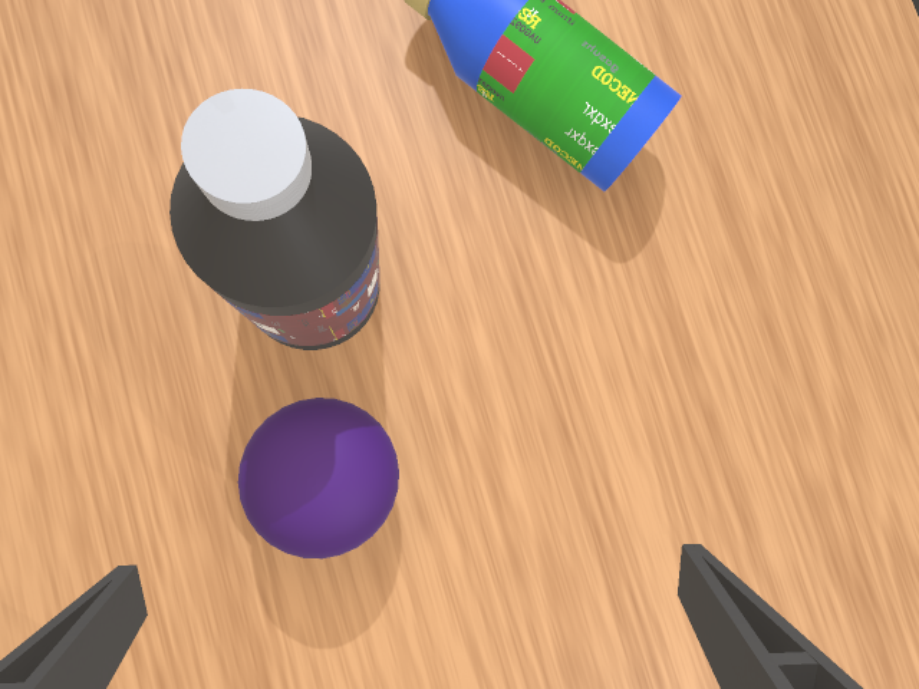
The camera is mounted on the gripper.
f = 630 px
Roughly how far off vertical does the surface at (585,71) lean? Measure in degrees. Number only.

77

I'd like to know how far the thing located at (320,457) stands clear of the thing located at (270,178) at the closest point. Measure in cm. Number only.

2.5

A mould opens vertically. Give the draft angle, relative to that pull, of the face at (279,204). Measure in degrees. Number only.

1

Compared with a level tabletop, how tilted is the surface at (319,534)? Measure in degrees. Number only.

39

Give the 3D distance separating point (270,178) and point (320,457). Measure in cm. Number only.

11.0

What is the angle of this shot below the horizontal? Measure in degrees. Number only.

80

